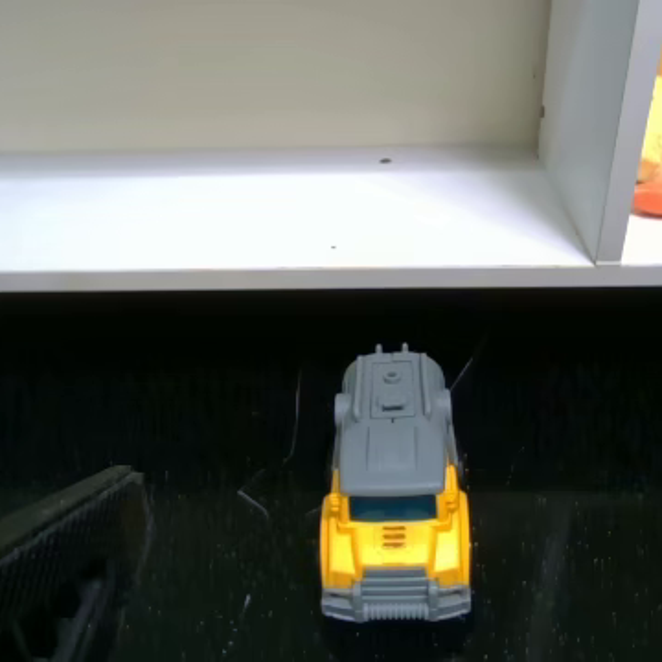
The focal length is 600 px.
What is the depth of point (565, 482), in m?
0.296
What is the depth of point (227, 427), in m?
0.340
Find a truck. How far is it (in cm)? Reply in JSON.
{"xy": [396, 515], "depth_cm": 21.8}
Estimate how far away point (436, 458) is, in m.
0.222
